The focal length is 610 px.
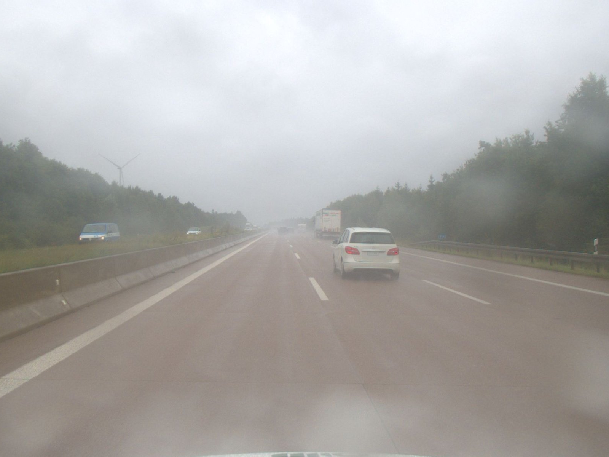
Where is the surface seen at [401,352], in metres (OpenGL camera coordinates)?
(1.21, -1.47, -7.68)

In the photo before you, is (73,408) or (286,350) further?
(286,350)

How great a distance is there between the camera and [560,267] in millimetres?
25014

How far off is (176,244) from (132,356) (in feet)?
52.4

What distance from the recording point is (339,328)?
31.4 ft

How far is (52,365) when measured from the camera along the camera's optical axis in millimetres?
6637

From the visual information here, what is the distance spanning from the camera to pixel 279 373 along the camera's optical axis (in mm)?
6605

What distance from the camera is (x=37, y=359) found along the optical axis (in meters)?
6.89

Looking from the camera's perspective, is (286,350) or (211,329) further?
(211,329)

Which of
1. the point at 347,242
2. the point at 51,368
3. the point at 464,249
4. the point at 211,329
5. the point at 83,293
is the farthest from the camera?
the point at 464,249

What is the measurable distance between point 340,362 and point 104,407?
2.70 m

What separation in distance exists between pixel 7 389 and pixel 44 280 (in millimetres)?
4052

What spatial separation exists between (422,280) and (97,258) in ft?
28.5

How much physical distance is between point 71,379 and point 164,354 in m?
1.49

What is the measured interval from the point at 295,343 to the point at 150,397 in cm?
307

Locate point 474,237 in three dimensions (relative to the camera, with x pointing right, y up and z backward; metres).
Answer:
(13.21, -0.62, -48.18)

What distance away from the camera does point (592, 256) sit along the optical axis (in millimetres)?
23331

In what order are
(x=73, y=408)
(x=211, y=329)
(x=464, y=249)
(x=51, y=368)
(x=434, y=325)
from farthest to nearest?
(x=464, y=249) → (x=434, y=325) → (x=211, y=329) → (x=51, y=368) → (x=73, y=408)

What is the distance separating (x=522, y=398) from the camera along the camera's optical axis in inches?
225

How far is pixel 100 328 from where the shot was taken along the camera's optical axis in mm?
8951

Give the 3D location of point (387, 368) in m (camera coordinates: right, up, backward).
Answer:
(0.94, -1.51, -7.02)

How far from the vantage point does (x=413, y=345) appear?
26.7 ft

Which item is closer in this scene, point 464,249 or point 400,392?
point 400,392
